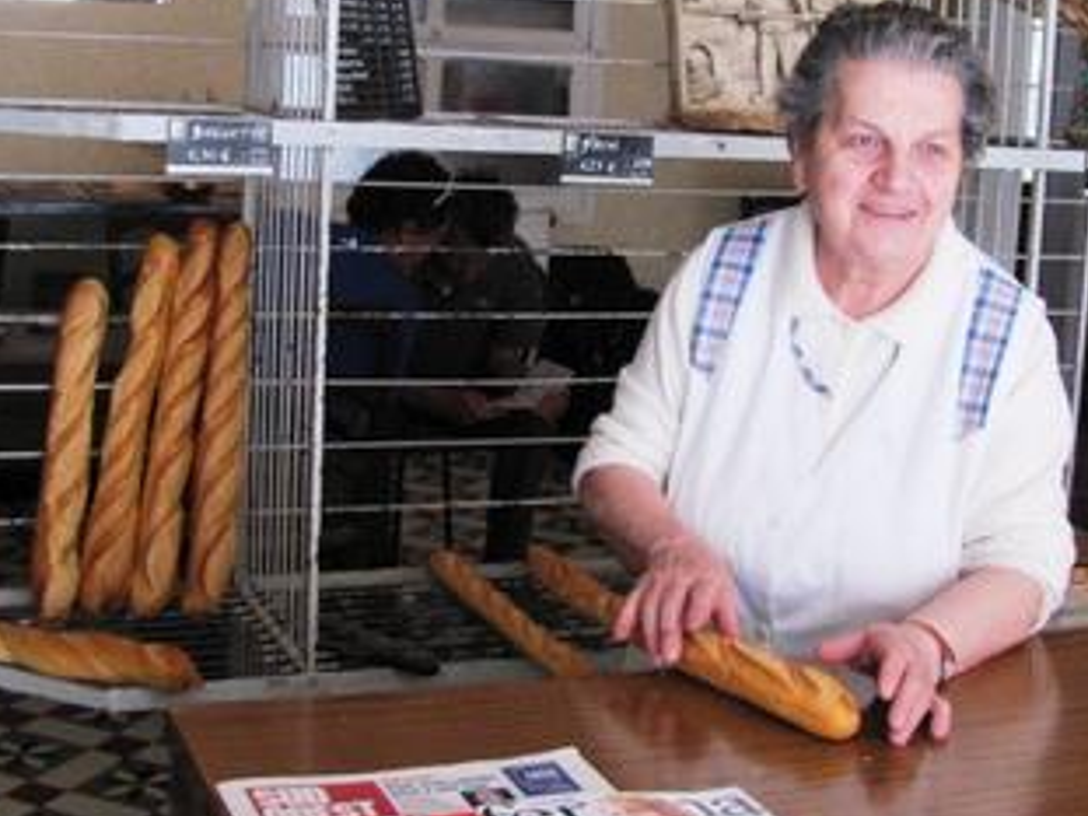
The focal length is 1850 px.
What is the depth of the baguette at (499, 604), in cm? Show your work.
Opposite edges: (429, 554), (578, 675)
Actual span ≈ 24.5 cm
Span in the image = √((578 − 429)² + (675 − 554)²) = 192 px
Distance from the camera = focal length × actual span / span in the image = 1850 × 24.5 / 192 = 236.1 cm
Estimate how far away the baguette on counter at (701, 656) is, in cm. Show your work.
Opposite edges: (527, 567), (863, 721)
Actual span ≈ 30.3 cm
Span in the image = √((863 − 527)² + (721 − 567)²) = 370 px
Distance from the camera = focal length × actual span / span in the image = 1850 × 30.3 / 370 = 151.5 cm
